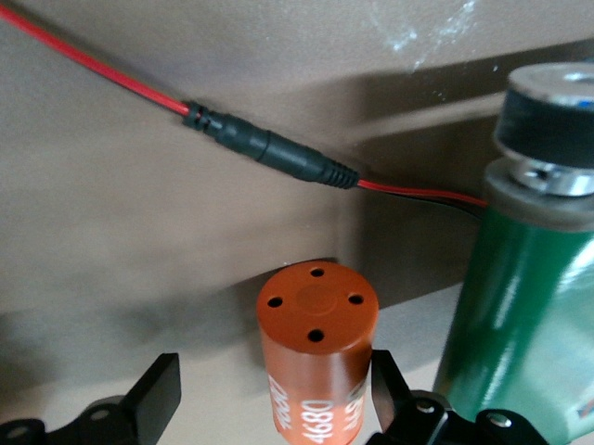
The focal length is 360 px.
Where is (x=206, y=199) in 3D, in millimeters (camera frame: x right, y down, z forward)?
(-31, -9, 120)

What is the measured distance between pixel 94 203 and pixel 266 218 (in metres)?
0.056

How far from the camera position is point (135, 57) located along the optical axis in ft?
0.300

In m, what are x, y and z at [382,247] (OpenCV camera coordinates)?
(0.037, 0.009, 0.159)

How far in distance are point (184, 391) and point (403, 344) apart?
0.395 feet

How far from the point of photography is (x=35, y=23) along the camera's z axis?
82 mm

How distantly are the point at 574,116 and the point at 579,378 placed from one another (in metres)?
0.108

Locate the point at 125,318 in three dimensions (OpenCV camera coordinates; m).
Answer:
(-0.066, 0.035, 0.136)

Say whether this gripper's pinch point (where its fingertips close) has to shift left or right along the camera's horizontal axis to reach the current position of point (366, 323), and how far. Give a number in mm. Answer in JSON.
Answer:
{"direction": "right", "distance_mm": 33}

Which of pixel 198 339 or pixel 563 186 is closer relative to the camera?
pixel 563 186

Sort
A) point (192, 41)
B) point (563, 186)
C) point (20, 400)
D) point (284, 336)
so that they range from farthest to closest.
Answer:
point (20, 400)
point (284, 336)
point (192, 41)
point (563, 186)

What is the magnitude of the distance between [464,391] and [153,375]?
0.108m

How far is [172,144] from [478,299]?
0.098m

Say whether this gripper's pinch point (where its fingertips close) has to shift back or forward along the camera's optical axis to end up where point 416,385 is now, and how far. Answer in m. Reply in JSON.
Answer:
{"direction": "forward", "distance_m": 0.078}

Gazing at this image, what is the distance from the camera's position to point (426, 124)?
5.11 inches

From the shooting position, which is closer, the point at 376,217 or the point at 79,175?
the point at 79,175

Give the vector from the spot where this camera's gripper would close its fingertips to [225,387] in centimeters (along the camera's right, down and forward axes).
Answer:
(-2.7, 1.9, 1.6)

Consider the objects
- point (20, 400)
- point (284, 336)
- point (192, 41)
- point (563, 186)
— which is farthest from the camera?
point (20, 400)

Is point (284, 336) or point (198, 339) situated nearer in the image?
point (284, 336)

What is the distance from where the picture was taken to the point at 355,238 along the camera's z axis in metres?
0.151

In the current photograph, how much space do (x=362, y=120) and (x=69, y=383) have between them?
6.08 inches

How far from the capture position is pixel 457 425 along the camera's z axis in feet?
0.343

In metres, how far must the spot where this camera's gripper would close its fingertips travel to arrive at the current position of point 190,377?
0.042

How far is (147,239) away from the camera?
4.77 inches

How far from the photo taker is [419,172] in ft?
0.463

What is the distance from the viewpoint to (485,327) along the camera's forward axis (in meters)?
0.099

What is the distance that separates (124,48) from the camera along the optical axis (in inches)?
3.54
